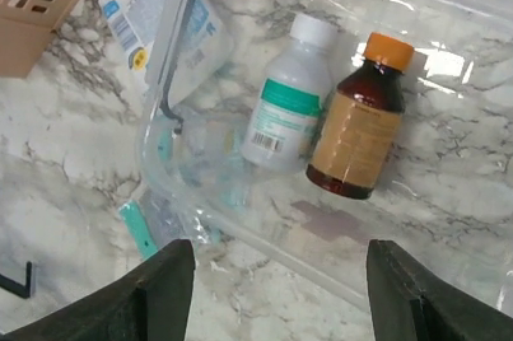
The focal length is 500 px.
Operator: To bring the brown bottle @ (367,108) into the middle of the view after focusing on the barcode @ (120,28), should I tell the operator to pan left or right?
Robot: Right.
Operator: Were the wrist camera rolled upside down about its lens axis, would the white bottle @ (281,130) show up to the right or left of the barcode @ (120,28)?
Robot: Left.
Operator: Which side of the white bottle @ (281,130), right or left from the camera's view, is nearer to the brown bottle @ (367,108) for a hand to reach in?
Robot: Right.
